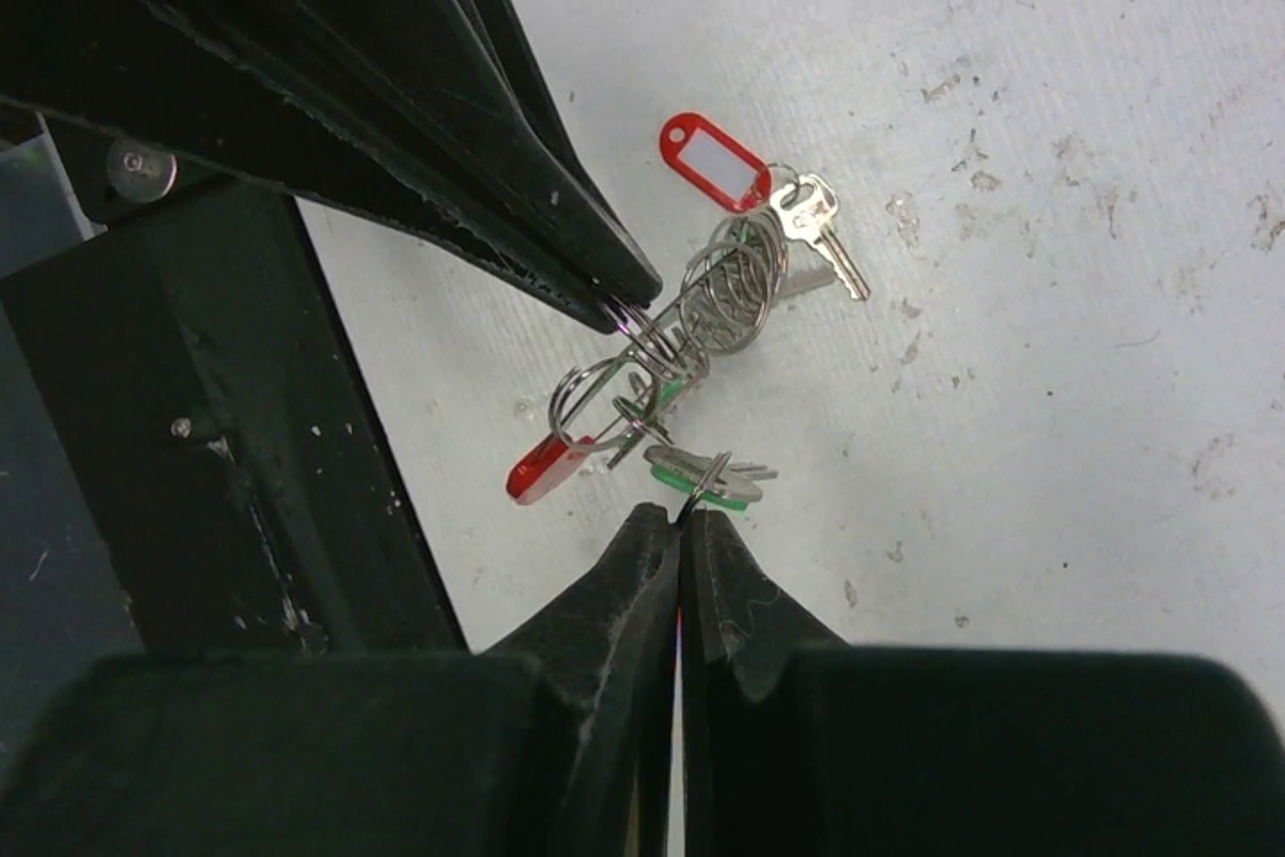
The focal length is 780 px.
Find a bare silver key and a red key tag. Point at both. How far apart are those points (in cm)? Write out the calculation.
Bare silver key: pixel (802, 200), depth ≈ 29.9 cm
Red key tag: pixel (707, 156), depth ≈ 30.1 cm
Difference across the image ≈ 4.1 cm
Depth difference = 30.1 − 29.9 = 0.2 cm
Total distance = √(difference across the image² + depth difference²) = √(4.1² + 0.2²) = 4.1 cm
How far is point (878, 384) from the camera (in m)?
0.302
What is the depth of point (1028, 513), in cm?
30.0
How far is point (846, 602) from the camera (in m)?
0.309
